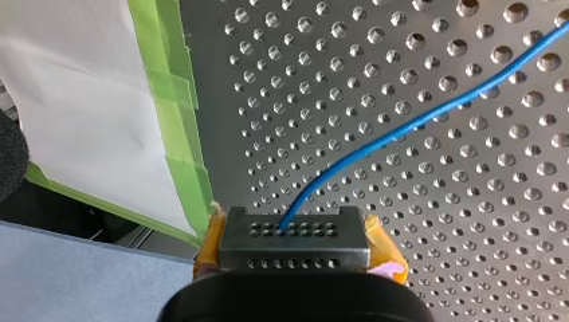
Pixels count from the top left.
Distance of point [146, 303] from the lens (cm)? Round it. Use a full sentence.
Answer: The depth of point [146, 303] is 52 centimeters.
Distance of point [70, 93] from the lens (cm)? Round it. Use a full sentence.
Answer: The depth of point [70, 93] is 39 centimeters.
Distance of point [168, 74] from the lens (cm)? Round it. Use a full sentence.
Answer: The depth of point [168, 74] is 30 centimeters.
